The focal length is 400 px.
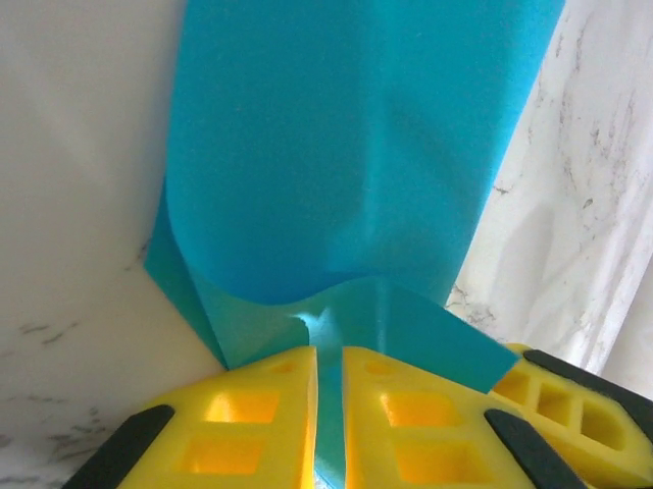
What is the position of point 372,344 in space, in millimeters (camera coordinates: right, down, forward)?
(12, 26, 102)

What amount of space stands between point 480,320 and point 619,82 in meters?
0.137

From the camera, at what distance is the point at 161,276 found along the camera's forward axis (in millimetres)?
61

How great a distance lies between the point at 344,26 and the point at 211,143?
32 mm

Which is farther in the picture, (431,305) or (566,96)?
(566,96)

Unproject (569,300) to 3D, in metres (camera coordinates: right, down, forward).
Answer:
(0.162, 0.038, 0.262)

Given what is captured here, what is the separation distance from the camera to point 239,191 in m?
0.067

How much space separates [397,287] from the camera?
0.101 meters

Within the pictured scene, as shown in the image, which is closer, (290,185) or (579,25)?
(290,185)

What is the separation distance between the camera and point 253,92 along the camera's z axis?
6.3 cm

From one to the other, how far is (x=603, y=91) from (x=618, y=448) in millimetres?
152

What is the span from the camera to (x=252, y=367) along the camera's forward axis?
0.254 ft

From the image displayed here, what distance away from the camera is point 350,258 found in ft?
0.293

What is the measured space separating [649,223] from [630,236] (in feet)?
0.302

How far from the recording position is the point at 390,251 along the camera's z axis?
3.88 inches

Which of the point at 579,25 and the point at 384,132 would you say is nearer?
the point at 384,132

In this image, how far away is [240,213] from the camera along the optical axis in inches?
2.69

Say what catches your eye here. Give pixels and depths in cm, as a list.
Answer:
- sheet (347, 153): 7.9 cm
- paper (329, 357): 9.4 cm
